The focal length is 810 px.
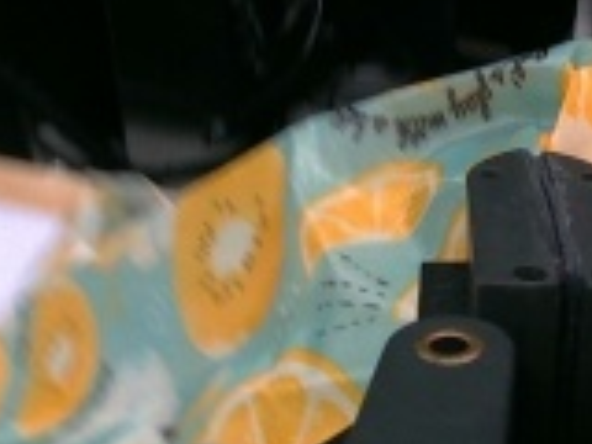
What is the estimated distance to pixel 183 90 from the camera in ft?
5.35

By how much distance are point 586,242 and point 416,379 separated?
0.092 feet

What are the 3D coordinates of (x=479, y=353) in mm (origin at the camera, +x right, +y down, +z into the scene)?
(16, 12, 70)

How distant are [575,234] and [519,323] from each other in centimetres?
1.4

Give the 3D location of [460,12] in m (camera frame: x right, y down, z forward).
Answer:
(0.330, -0.421, 1.575)

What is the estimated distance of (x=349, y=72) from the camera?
197.3 centimetres

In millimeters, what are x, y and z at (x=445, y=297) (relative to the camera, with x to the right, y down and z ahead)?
(17, 9, 92)

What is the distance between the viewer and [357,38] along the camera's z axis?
191.6cm

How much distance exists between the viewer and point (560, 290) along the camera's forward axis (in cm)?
7.8

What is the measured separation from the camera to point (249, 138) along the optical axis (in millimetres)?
1750

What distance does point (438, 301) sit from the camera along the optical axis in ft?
0.30

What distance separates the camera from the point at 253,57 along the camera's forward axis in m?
1.85

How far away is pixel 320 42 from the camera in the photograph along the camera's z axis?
1.91m

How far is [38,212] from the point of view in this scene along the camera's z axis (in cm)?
49.0
